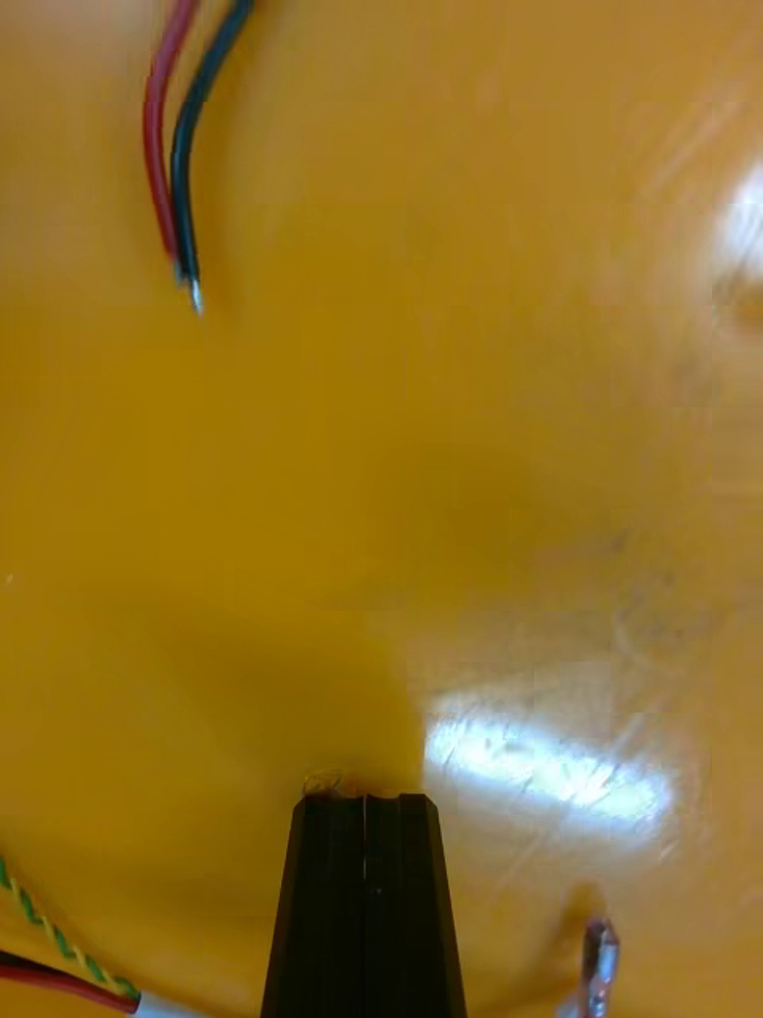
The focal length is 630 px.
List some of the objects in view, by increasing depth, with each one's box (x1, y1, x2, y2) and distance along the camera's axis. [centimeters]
- red wire: [143, 0, 199, 261], 6.3 cm
- black wire: [172, 0, 254, 283], 6.3 cm
- red wire: [0, 966, 140, 1015], 11.9 cm

